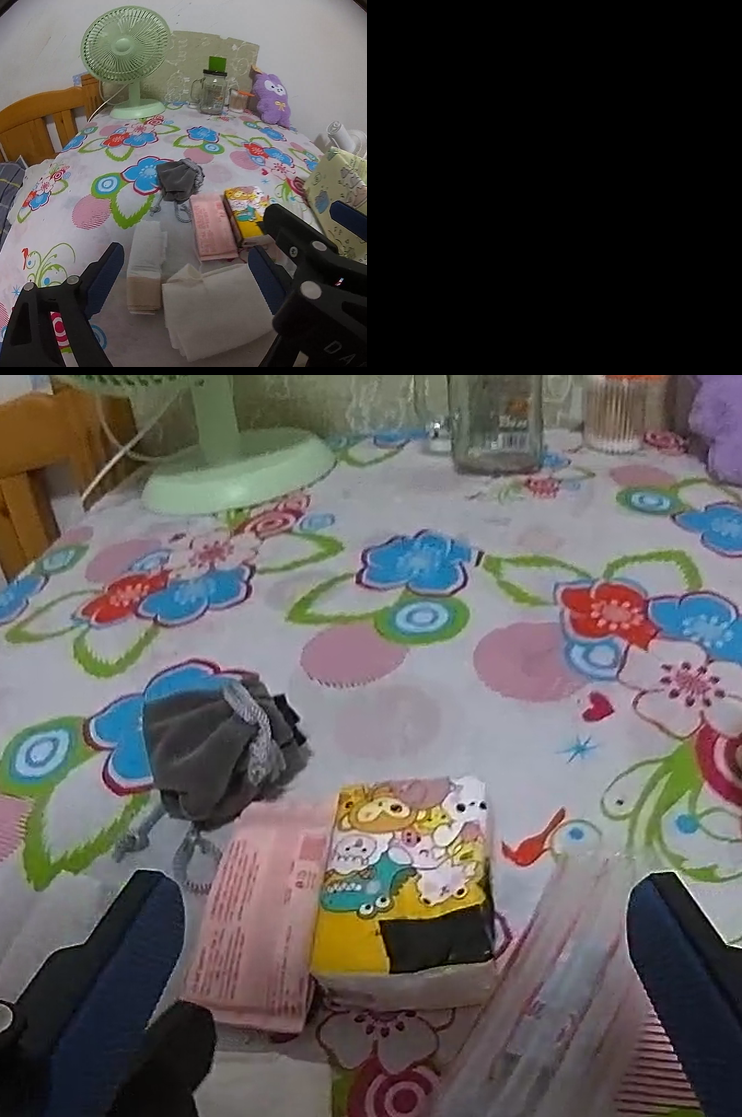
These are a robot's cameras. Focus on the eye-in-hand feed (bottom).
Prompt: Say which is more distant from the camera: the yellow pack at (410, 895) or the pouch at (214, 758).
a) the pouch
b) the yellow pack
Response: a) the pouch

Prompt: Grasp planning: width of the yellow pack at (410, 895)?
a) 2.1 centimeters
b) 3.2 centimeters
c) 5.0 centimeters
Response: c) 5.0 centimeters

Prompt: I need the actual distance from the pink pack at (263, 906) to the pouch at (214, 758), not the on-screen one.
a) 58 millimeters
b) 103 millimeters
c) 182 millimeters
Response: a) 58 millimeters

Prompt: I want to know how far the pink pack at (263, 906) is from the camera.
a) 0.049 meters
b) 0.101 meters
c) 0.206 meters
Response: c) 0.206 meters

